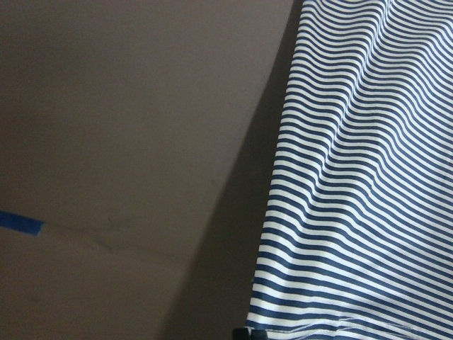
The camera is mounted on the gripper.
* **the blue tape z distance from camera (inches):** 8
